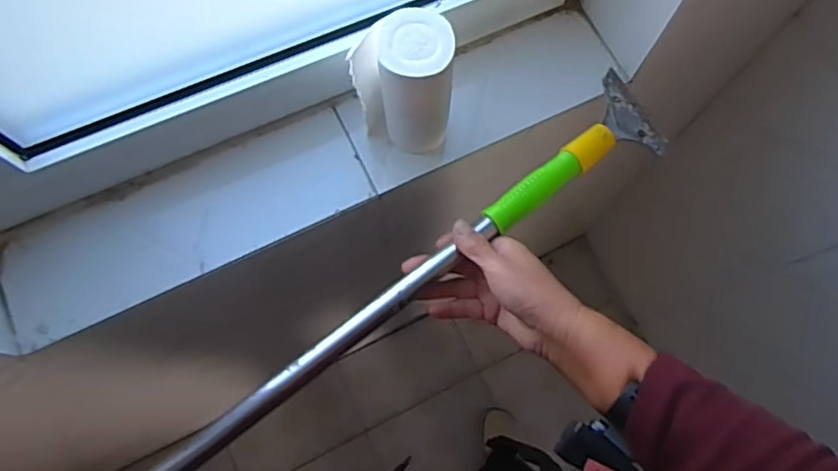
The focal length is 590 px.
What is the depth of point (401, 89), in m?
0.50
